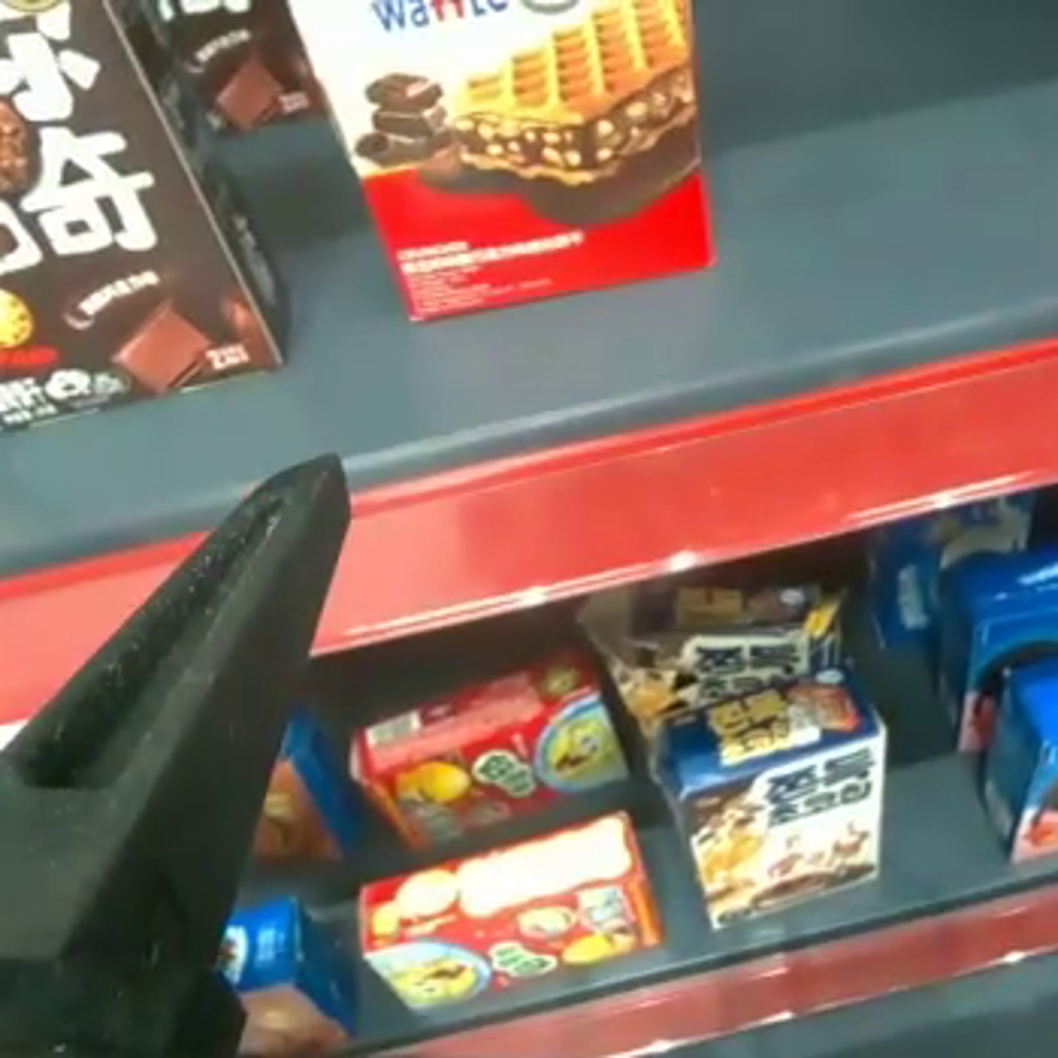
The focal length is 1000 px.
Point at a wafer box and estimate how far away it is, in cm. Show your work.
Position in the image: (518, 137)
Endpoints: (351, 160), (698, 132)
Span in pixels = sqrt((698 - 351)**2 + (160 - 132)**2) = 348 px
Actual span ~ 9.5 cm
Depth = focal length * actual span / span in pixels = 1000 * 9.5 / 348 = 27.3 cm
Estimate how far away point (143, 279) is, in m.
0.27
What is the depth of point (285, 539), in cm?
10.3
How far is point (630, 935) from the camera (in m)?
0.56
